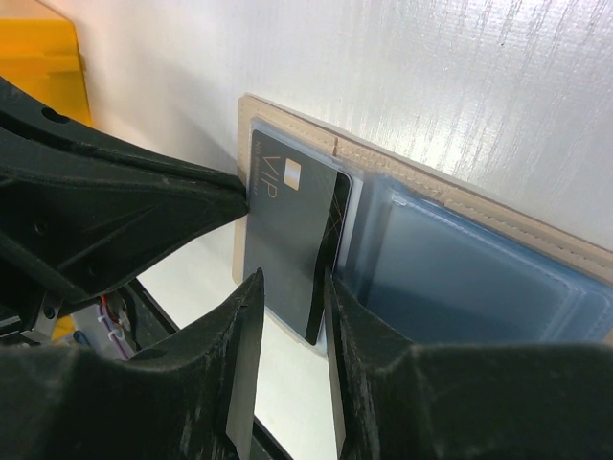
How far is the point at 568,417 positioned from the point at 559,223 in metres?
0.079

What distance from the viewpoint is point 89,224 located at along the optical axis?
154 millimetres

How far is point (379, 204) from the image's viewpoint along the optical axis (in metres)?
0.126

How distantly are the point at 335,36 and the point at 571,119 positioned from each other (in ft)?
0.244

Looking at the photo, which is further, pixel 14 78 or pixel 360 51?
pixel 14 78

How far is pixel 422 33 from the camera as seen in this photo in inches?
4.05

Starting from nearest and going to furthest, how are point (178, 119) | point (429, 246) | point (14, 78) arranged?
point (429, 246) → point (178, 119) → point (14, 78)

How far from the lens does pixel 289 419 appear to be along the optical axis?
23.8cm

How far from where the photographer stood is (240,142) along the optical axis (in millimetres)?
176

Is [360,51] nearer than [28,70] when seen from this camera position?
Yes

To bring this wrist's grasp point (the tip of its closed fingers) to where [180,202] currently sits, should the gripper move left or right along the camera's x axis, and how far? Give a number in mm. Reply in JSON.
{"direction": "left", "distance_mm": 49}

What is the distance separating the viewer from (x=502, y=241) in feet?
0.332

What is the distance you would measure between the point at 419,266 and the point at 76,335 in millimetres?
862

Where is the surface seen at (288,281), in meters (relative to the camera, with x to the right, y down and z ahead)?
(-0.010, 0.023, 0.176)

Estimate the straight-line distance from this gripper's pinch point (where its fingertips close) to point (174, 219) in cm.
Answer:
6.1

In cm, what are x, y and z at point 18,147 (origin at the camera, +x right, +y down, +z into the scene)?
(-9.9, -2.9, 12.6)

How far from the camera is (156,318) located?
1.225 feet

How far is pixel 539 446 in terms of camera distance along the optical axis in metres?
0.029

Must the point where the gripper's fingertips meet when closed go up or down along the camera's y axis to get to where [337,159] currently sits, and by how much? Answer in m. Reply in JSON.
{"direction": "up", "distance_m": 0.046}

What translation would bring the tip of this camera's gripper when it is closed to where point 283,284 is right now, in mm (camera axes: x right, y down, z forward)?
(-6, 5, 31)

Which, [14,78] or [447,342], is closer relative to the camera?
[447,342]

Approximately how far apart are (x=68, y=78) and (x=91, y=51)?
3.3cm

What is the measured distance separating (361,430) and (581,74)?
87mm

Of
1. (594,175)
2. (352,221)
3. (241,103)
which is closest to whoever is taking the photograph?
(594,175)

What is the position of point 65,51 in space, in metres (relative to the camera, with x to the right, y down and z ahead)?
(-0.178, -0.132, 0.271)

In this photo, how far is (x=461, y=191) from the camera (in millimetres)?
109

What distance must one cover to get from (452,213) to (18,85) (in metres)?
0.304
